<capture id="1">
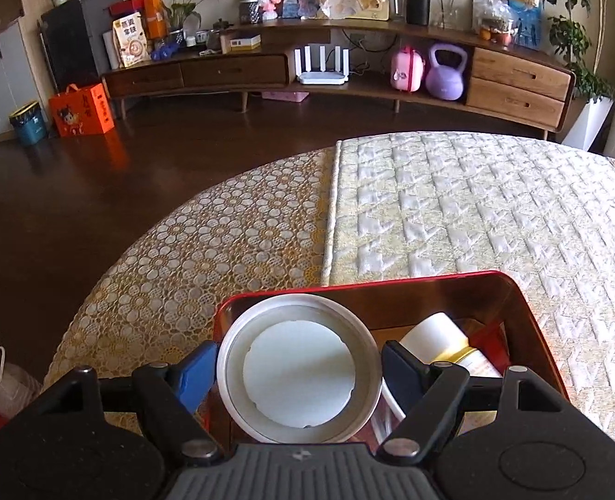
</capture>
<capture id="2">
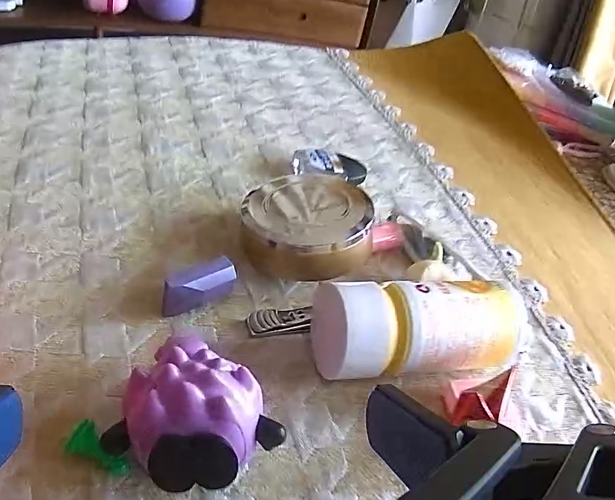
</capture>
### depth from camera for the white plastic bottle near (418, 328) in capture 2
The white plastic bottle near (418, 328) in capture 2 has a depth from the camera of 25cm.

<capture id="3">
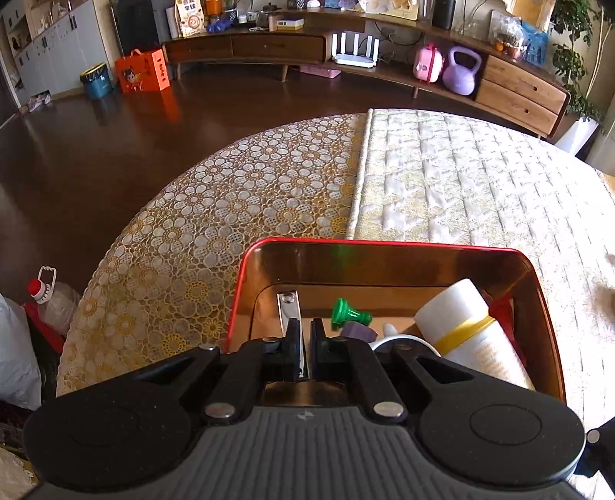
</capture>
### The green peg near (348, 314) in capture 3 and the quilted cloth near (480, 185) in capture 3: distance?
The estimated distance from the quilted cloth near (480, 185) in capture 3 to the green peg near (348, 314) in capture 3 is 23cm.

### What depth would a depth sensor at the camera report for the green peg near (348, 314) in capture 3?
In camera coordinates, the green peg near (348, 314) in capture 3 has a depth of 17cm.

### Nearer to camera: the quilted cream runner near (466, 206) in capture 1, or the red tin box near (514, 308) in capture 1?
In the depth comparison of the quilted cream runner near (466, 206) in capture 1 and the red tin box near (514, 308) in capture 1, the closer one is the red tin box.

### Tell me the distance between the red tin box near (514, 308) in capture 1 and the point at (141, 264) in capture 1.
Measured point to point, the red tin box near (514, 308) in capture 1 and the point at (141, 264) in capture 1 are 31cm apart.

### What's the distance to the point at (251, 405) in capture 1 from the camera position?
The point at (251, 405) in capture 1 has a depth from the camera of 14cm.

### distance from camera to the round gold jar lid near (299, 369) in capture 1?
The distance from the camera to the round gold jar lid near (299, 369) in capture 1 is 14cm.

